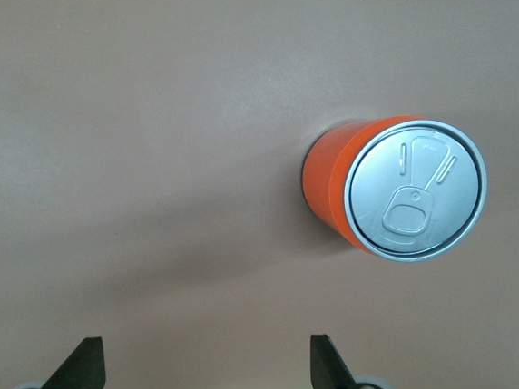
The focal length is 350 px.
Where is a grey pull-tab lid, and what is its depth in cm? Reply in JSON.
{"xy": [416, 183], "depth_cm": 40.1}
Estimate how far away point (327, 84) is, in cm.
57.0
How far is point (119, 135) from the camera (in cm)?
59.2
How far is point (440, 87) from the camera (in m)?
0.57
